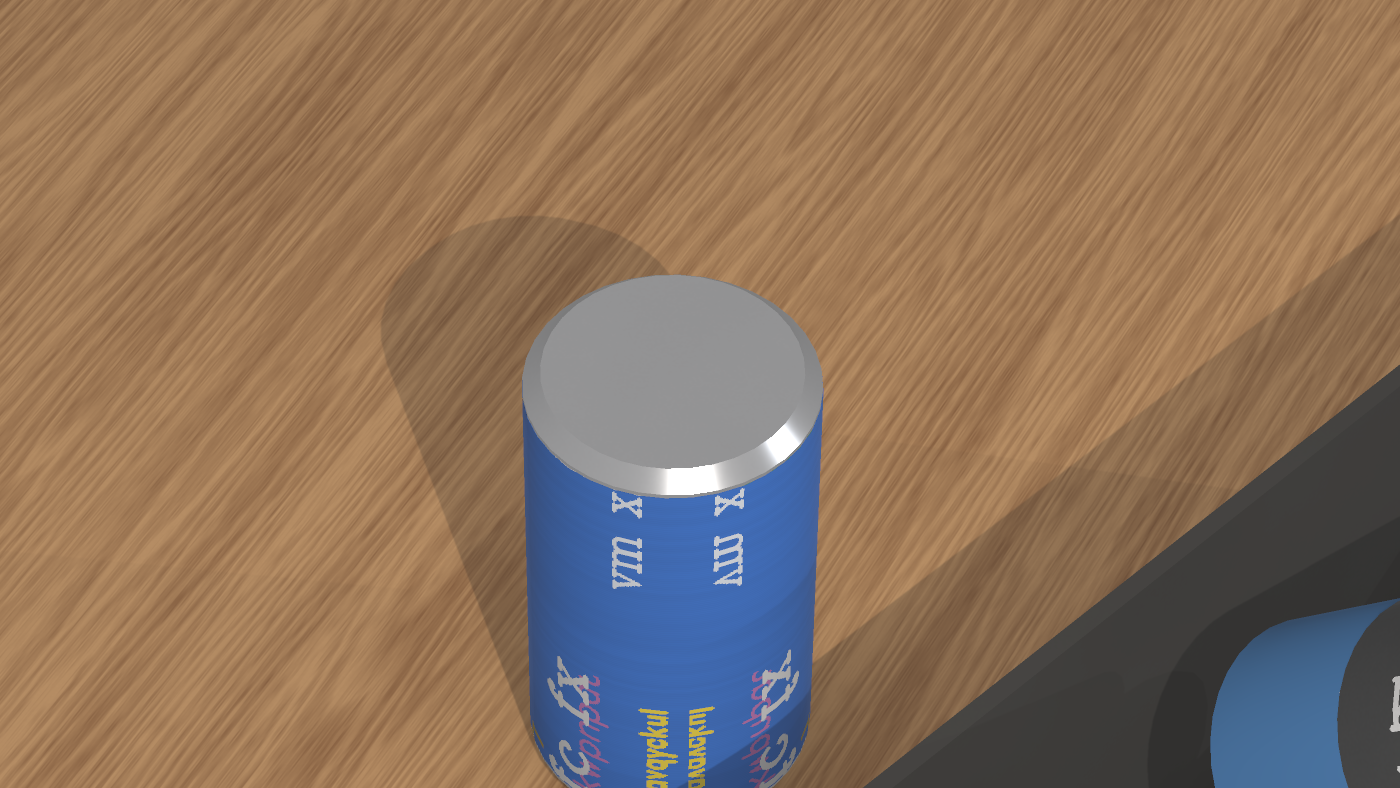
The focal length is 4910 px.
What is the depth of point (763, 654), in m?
1.104
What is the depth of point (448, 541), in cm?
120.0
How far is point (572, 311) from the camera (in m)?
1.084
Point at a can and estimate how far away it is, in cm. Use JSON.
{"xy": [671, 535], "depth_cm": 106.2}
